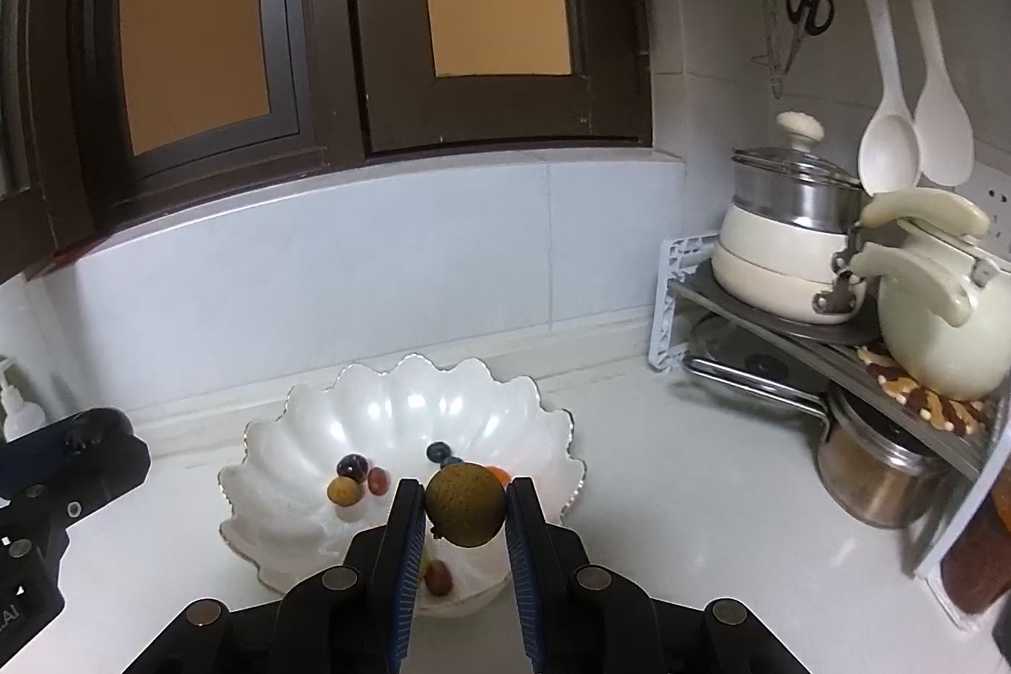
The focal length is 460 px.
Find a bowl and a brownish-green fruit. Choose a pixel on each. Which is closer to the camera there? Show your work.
Bowl: pixel (282, 526), depth ≈ 33.9 cm
Brownish-green fruit: pixel (464, 495), depth ≈ 11.2 cm
Comparison: 11.2 < 33.9
Answer: brownish-green fruit
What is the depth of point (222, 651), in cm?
5.5
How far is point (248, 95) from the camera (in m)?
0.434
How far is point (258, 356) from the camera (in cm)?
44.7
